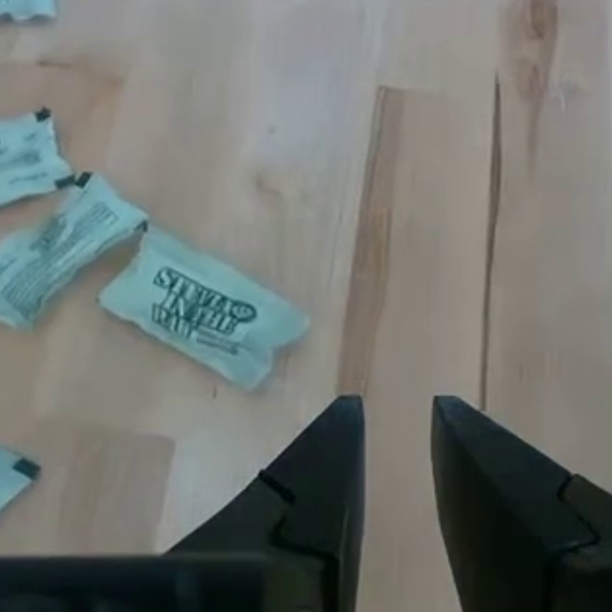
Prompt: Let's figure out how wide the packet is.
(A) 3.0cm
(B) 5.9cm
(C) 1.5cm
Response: (A) 3.0cm

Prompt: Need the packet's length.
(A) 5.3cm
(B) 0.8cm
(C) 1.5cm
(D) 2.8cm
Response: (A) 5.3cm

